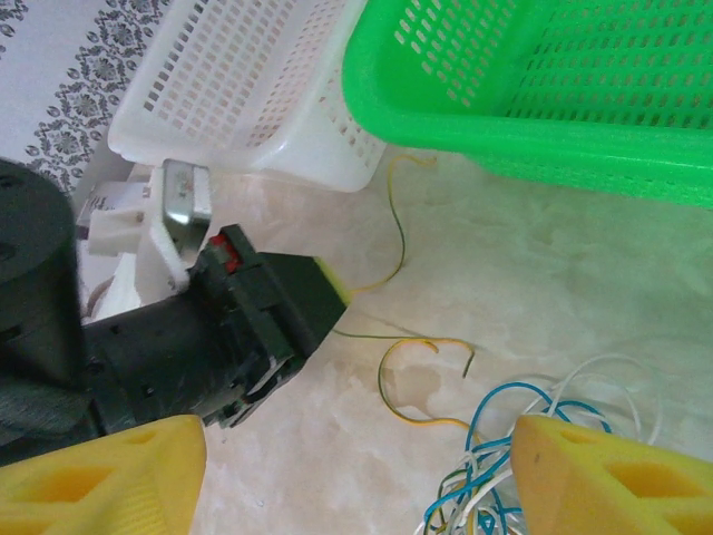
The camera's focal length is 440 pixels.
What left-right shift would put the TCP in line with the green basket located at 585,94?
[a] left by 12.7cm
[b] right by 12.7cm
b
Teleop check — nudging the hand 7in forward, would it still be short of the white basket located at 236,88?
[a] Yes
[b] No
a
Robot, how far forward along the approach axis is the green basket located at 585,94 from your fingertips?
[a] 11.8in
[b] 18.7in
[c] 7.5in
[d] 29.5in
c
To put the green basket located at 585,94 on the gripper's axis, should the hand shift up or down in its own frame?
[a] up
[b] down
a
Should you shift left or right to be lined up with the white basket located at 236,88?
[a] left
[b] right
a
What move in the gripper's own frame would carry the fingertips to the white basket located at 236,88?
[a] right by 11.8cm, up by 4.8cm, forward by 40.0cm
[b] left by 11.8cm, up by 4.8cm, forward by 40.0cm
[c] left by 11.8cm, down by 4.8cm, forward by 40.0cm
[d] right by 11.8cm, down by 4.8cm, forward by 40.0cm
b
